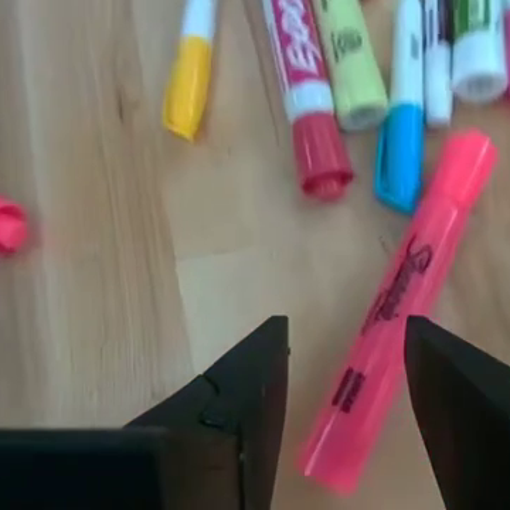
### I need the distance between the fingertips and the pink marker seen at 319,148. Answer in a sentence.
It's 6.8 cm.

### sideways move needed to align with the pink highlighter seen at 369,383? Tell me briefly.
About 0.7 cm right.

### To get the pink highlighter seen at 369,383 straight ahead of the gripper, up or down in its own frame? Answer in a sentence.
Shift down.

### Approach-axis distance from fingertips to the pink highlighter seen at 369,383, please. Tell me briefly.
Around 1.4 cm forward.

